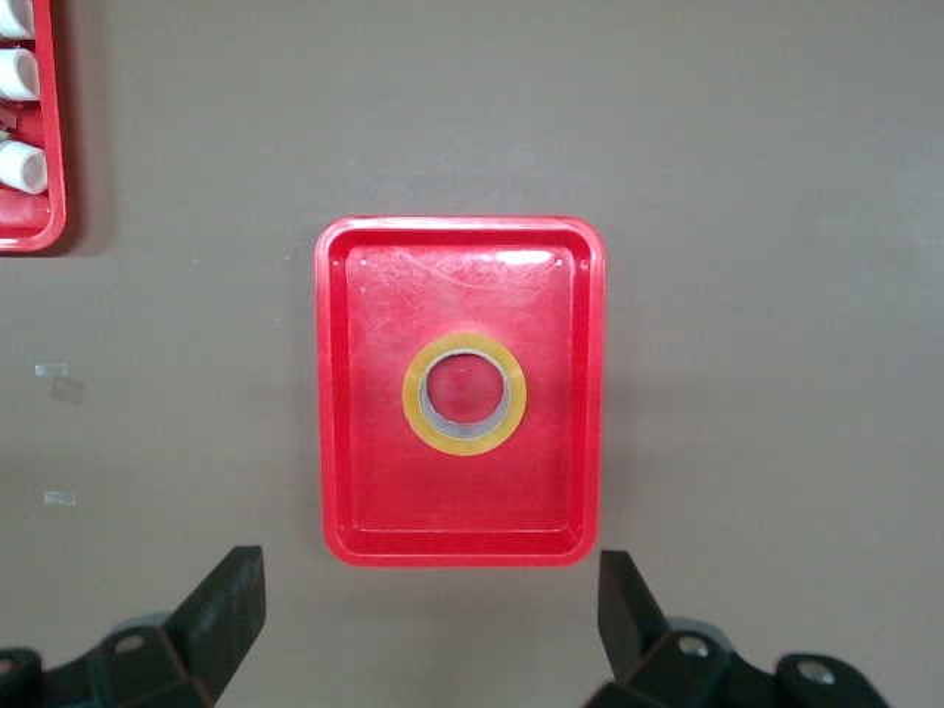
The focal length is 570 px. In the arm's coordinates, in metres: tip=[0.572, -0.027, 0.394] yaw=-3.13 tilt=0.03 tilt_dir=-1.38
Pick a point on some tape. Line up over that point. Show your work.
Tape: pixel (465, 396)
Spot straight below the gripper: (463, 383)
Error right in the image ~ 0.002 m
Error up in the image ~ -0.012 m
Image right, in the arm's axes = (cos(yaw), sin(yaw)) = (cos(-3.13), sin(-3.13)) = (-1.000, -0.012)
Image up, in the arm's axes = (-sin(yaw), cos(yaw)) = (0.012, -1.000)
Move = error right * image right + error up * image up = 0.002 * (-1.000, -0.012) + (-0.012) * (0.012, -1.000) = (-0.002, 0.012) m
Goal = tip + move = (0.572, -0.027) + (-0.002, 0.012) = (0.570, -0.015) m
Distance to move = sqrt((-0.002)**2 + 0.012**2) = 0.012 m
Lined up before the move (within 0.02 m)? 0.012 < 0.02, so yes
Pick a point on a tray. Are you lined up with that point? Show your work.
Tray: pixel (353, 487)
Spot straight below the gripper: (463, 383)
Error right in the image ~ -0.112 m
Error up in the image ~ -0.104 m
Image right, in the arm's axes = (cos(yaw), sin(yaw)) = (cos(-3.13), sin(-3.13)) = (-1.000, -0.012)
Image up, in the arm's axes = (-sin(yaw), cos(yaw)) = (0.012, -1.000)
Move = error right * image right + error up * image up = -0.112 * (-1.000, -0.012) + (-0.104) * (0.012, -1.000) = (0.111, 0.105) m
Goal = tip + move = (0.572, -0.027) + (0.111, 0.105) = (0.683, 0.078) m
Distance to move = sqrt(0.111**2 + 0.105**2) = 0.153 m
Lined up (within 0.02 m)? 0.153 >= 0.02, so no
